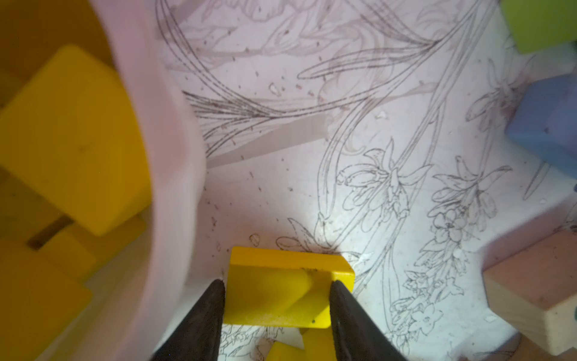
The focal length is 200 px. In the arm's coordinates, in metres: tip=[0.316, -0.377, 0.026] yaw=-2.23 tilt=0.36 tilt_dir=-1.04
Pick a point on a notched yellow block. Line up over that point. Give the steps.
Notched yellow block: pixel (275, 266)
Going straight down, the gripper lands at: (279, 291)
Offset right in the picture: about -0.001 m
Offset up in the picture: about 0.013 m
Picture right, in the arm's axes = (cos(yaw), sin(yaw)) = (cos(-2.23), sin(-2.23)) = (-0.612, -0.790)
Picture up, in the arm's axes = (-sin(yaw), cos(yaw)) = (0.790, -0.612)
Move = offset right * picture right + offset up * picture up = -0.001 * (-0.612, -0.790) + 0.013 * (0.790, -0.612) = (0.011, -0.007) m
Target = tip + move = (0.316, -0.377) + (0.011, -0.007) = (0.327, -0.384) m
Length of the move = sqrt(0.011^2 + (-0.007)^2) = 0.013 m
Lined up before moving (within 0.02 m)? 0.013 < 0.02, so yes
